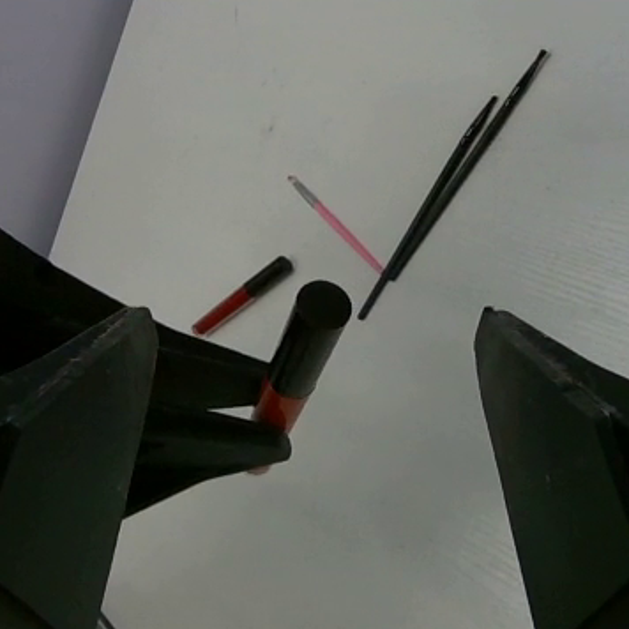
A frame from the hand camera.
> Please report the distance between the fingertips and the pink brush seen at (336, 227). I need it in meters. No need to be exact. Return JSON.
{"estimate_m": 0.33}
